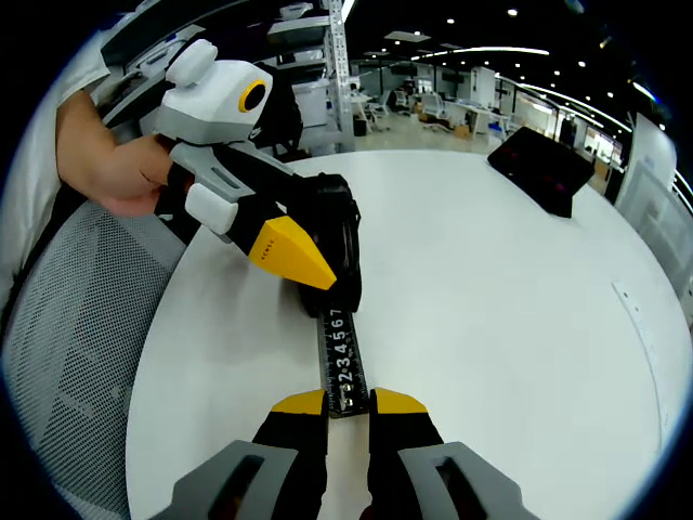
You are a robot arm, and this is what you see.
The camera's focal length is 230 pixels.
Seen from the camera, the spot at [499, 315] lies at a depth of 0.157m.
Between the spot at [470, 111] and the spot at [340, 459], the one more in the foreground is the spot at [340, 459].
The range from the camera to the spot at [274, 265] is 0.125m.
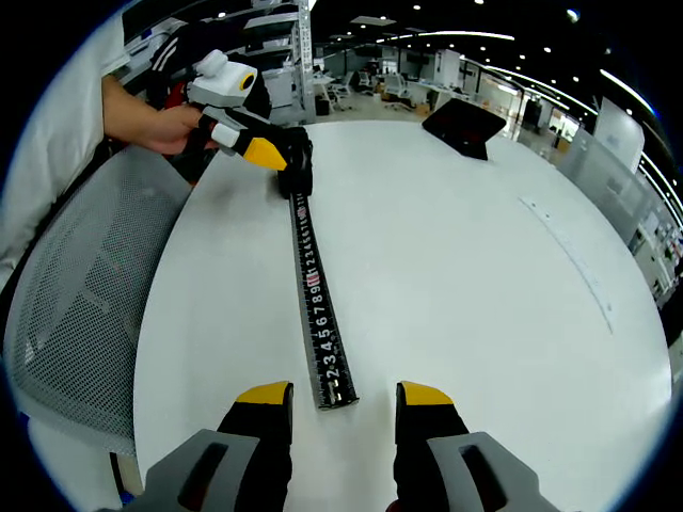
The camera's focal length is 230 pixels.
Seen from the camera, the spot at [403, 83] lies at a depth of 3.239m.
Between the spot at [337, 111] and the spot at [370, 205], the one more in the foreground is the spot at [370, 205].
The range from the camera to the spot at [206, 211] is 0.276m.
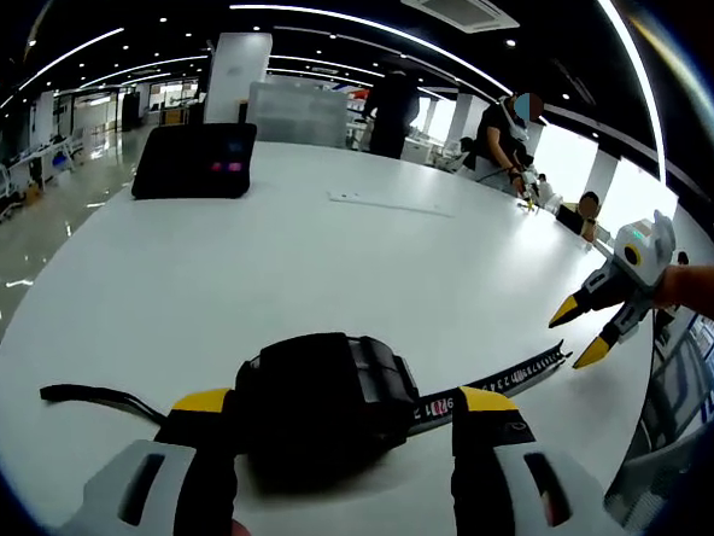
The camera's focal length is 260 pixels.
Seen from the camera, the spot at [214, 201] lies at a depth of 0.369m.
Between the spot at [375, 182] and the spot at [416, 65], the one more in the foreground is the spot at [375, 182].
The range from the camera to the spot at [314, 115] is 0.985m.
